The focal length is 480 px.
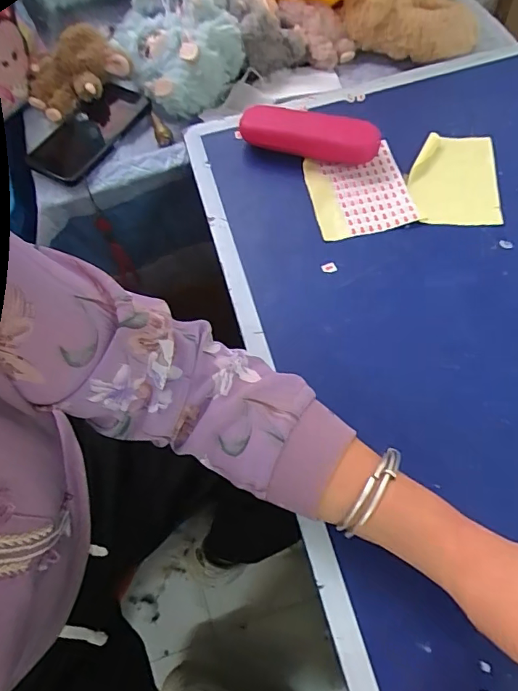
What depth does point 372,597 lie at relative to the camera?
348 mm

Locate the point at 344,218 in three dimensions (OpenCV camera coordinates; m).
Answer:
(0.088, -0.131, 0.492)

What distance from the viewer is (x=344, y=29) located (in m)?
0.62

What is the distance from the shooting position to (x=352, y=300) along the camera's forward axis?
454mm

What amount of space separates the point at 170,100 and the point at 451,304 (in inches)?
15.69

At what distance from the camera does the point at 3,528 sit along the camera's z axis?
0.954 ft

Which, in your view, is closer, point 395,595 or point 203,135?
point 395,595

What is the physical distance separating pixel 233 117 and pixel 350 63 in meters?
0.20

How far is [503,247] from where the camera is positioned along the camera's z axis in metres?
0.47

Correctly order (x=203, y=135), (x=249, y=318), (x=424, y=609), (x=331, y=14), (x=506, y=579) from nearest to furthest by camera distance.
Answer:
(x=506, y=579), (x=424, y=609), (x=249, y=318), (x=203, y=135), (x=331, y=14)

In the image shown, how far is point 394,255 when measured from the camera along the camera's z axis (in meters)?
0.47

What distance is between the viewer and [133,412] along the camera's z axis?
0.35m

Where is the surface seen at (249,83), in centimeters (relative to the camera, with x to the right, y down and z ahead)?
(-1.2, -32.9, 60.1)

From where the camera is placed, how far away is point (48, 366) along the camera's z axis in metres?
0.28

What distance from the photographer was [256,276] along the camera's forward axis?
1.572 ft

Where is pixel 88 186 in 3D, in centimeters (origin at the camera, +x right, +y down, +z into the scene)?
(-19.9, -18.5, 55.7)

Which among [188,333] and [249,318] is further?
[249,318]

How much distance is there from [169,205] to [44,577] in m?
0.48

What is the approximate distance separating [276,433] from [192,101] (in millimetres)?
439

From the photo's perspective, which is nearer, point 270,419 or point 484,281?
point 270,419

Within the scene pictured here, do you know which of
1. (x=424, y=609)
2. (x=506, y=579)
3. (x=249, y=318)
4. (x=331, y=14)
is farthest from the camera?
(x=331, y=14)

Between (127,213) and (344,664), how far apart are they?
0.52 meters

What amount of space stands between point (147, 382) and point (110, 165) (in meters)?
0.35
